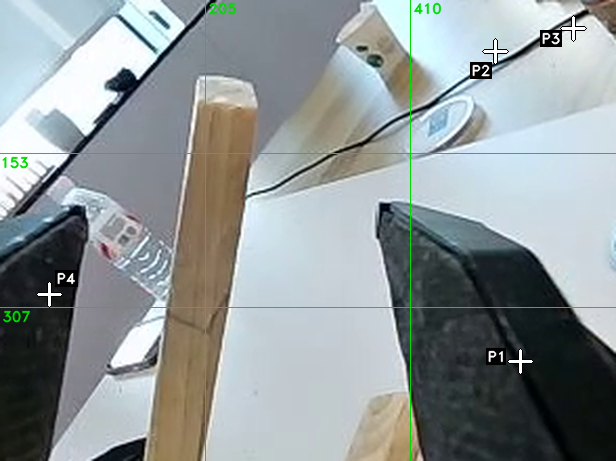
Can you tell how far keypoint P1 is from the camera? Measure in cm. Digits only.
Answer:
6.4
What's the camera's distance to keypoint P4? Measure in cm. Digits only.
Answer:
8.0
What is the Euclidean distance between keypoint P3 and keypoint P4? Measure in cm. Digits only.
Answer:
63.2
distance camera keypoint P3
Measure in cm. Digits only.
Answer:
61.6
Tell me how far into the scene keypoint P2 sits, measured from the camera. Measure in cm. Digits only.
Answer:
70.5
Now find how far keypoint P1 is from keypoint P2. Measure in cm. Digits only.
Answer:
69.5
